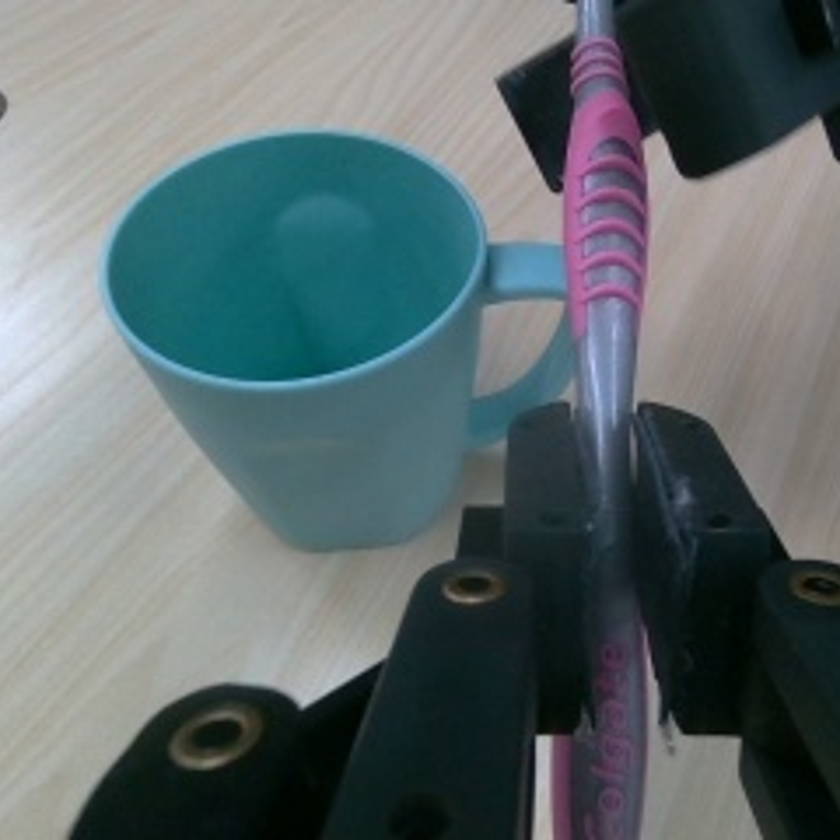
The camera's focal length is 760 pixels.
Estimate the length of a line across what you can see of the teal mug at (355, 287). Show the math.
Real size ≈ 8.9 cm
Opposite edges: (201, 442), (456, 187)
Size in the image = √((456 - 201)² + (442 - 187)²) = 361 px
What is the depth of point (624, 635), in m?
0.092
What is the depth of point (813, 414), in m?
0.287
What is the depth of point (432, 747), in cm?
5.3
